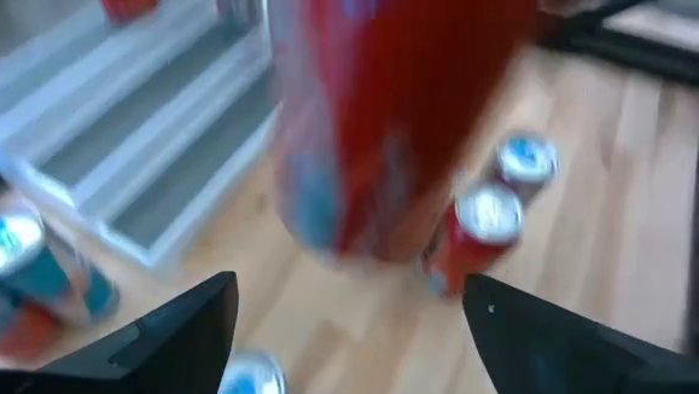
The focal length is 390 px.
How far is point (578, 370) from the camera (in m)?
0.066
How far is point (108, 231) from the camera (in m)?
0.386
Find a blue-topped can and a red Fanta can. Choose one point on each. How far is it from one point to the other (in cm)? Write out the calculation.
Blue-topped can: pixel (21, 255), depth ≈ 27.0 cm
Red Fanta can: pixel (391, 64), depth ≈ 8.4 cm
Gap across the image ≈ 22.9 cm
Depth gap = 27.0 - 8.4 = 18.6 cm
Total distance = √(gap across the image² + depth gap²) = √(22.9² + 18.6²) = 29.5 cm
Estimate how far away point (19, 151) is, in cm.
37.3
